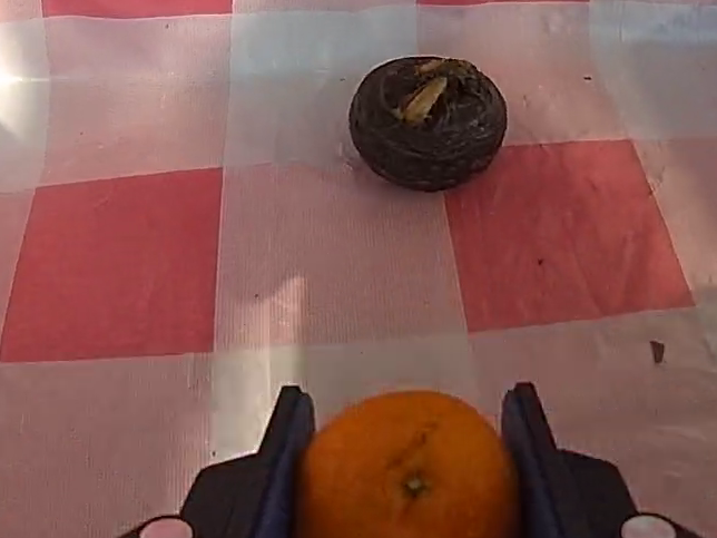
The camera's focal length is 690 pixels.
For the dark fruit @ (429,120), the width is 4 centimeters.
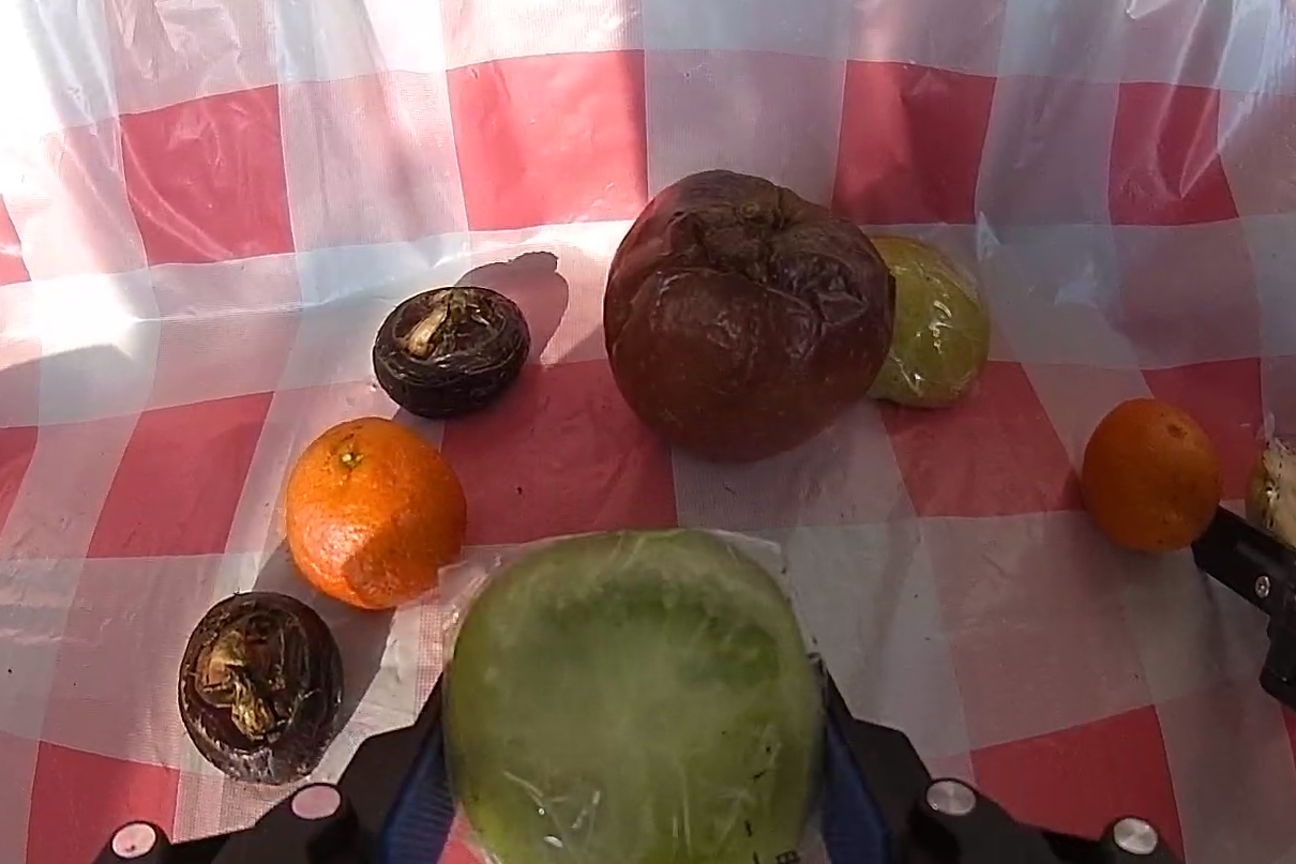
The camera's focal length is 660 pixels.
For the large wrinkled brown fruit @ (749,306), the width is 6 centimeters.
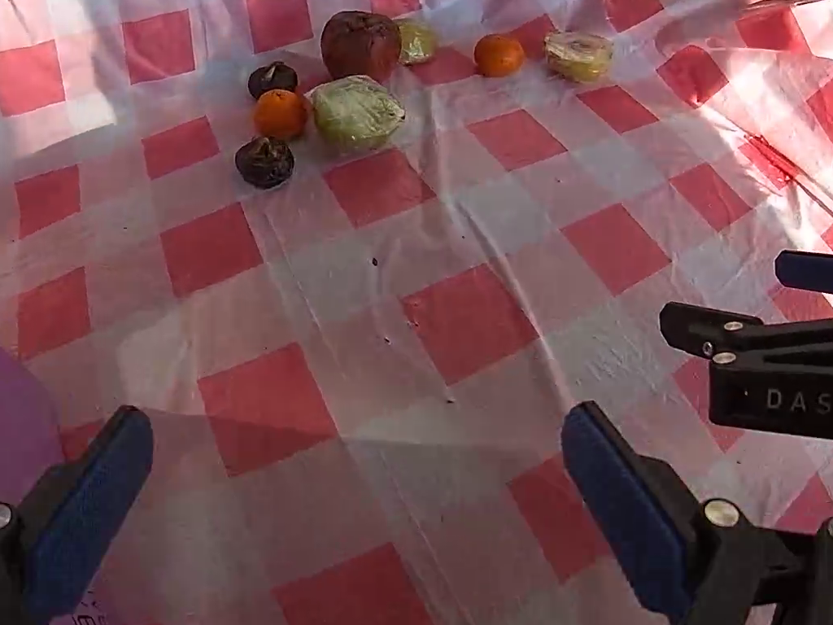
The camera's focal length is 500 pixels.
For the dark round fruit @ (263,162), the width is 4 centimeters.
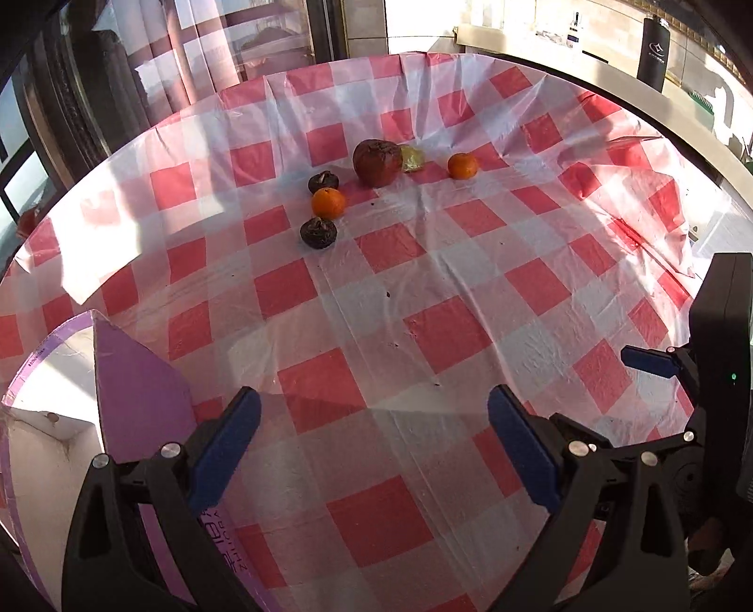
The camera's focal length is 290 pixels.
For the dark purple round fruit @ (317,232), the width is 4 centimeters.
